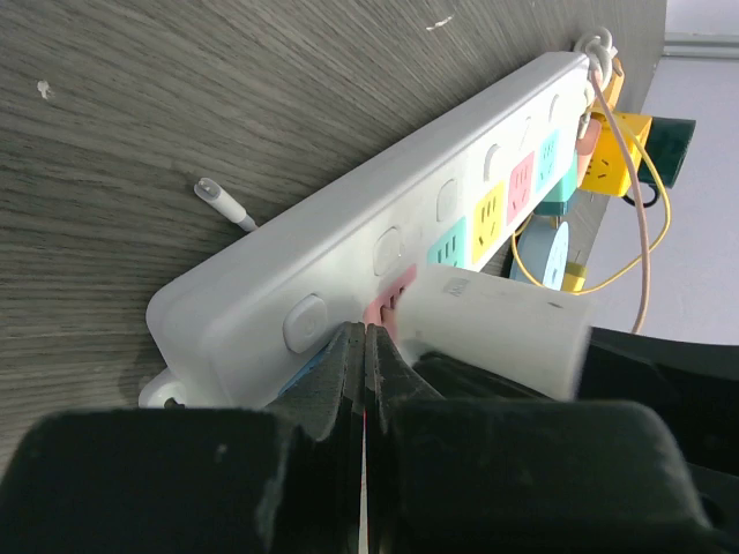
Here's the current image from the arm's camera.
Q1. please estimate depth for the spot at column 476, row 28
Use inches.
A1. 8.6in.

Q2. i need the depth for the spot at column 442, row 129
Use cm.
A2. 19.1cm.

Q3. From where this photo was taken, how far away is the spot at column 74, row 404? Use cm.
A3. 11.6cm.

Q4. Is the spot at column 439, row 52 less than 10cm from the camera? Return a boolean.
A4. False

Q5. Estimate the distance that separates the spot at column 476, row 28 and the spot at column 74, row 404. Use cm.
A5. 22.5cm.

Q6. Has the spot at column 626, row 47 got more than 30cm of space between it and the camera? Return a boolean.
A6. True

